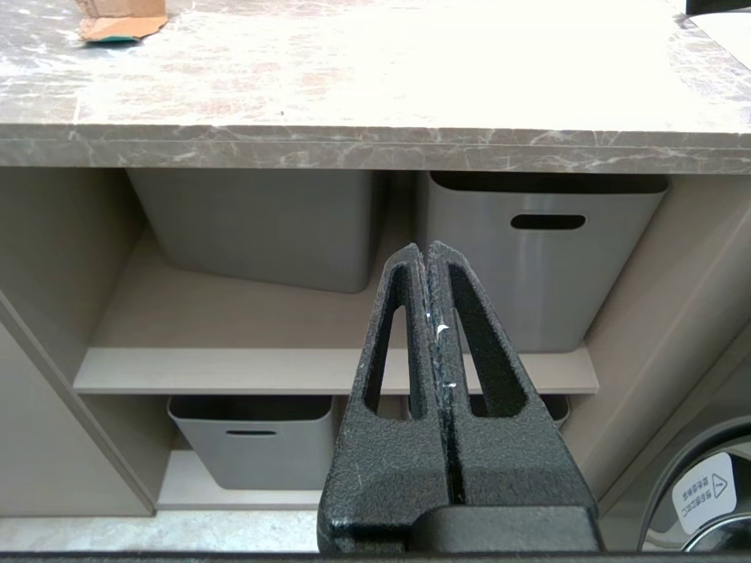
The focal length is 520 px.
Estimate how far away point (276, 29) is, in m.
0.484
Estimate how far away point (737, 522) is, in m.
0.435
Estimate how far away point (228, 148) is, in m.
0.375
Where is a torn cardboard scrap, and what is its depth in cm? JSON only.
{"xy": [126, 11], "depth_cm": 48.9}
